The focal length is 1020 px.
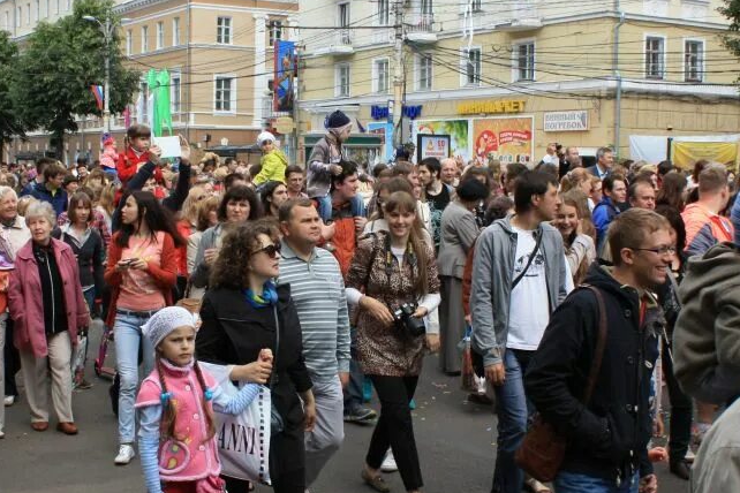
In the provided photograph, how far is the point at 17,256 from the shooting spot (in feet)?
25.9

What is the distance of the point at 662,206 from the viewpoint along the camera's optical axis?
31.8ft

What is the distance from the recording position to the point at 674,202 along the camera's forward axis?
967 cm

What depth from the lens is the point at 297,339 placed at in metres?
5.10

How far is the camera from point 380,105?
42747mm

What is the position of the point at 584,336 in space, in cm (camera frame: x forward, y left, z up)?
(397, -82, -35)

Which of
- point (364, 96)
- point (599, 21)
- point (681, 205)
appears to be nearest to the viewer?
point (681, 205)

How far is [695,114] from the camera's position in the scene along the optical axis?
39.6 metres

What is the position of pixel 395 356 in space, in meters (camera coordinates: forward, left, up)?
(6.12, -0.15, -0.66)

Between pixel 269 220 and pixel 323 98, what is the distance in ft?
150

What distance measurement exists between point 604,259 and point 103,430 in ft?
16.8

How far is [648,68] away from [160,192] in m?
29.1

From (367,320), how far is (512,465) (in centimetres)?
120

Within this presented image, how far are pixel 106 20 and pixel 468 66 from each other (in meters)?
21.6

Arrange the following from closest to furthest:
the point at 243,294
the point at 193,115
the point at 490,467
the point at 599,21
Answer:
the point at 243,294, the point at 490,467, the point at 599,21, the point at 193,115

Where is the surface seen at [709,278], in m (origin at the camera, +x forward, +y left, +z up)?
(4.17, -1.36, -0.13)

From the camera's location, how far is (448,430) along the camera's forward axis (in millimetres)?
8176

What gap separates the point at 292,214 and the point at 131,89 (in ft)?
168

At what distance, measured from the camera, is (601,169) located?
47.2 ft

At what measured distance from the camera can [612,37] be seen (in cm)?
3731

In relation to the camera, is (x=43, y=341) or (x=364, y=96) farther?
(x=364, y=96)

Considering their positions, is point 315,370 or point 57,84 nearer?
point 315,370

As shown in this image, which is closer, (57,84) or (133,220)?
(133,220)
